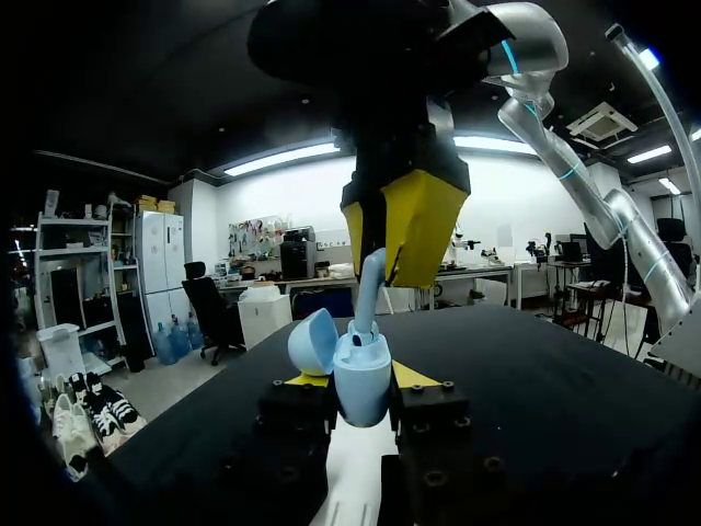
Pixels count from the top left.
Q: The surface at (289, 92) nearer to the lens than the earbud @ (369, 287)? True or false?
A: False
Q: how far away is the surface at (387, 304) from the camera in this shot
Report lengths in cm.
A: Approximately 313.3 centimeters.
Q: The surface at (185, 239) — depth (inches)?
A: I'd estimate 108.0 inches.
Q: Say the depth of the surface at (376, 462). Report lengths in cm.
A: About 14.8 centimeters.
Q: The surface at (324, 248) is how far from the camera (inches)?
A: Depth: 121.1 inches.
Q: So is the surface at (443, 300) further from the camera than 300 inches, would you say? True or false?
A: False
